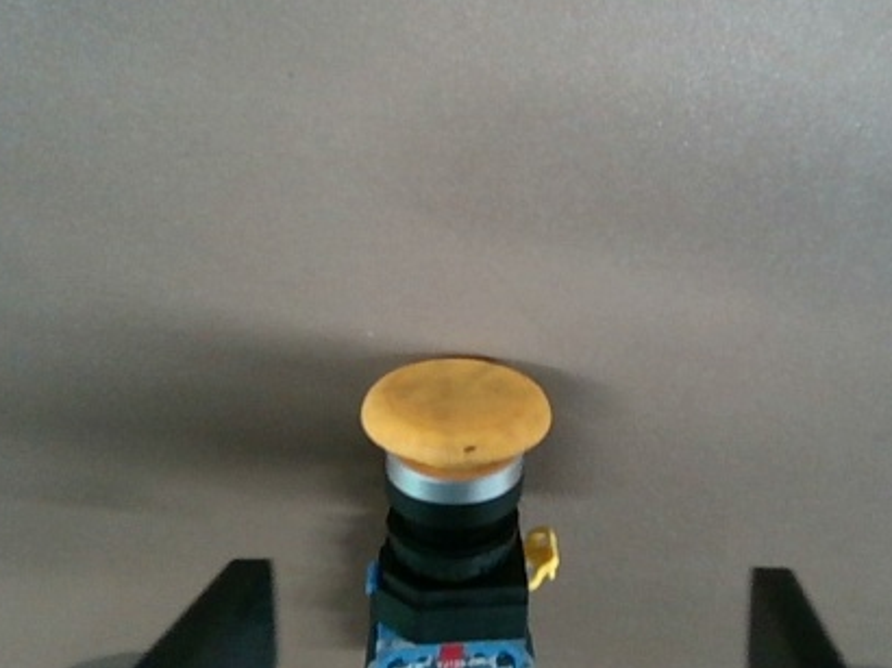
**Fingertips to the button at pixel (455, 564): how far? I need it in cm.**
1.8

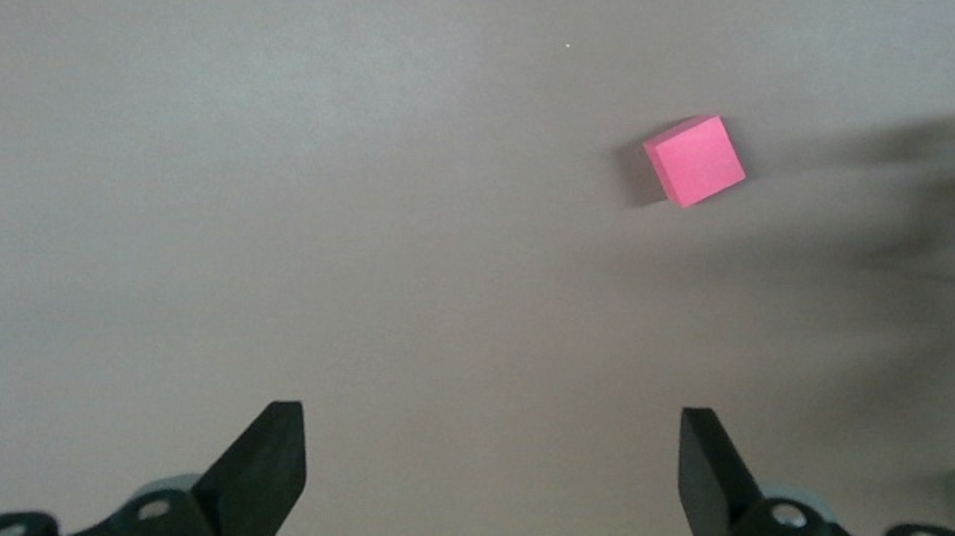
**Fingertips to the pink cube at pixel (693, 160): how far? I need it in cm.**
41.3

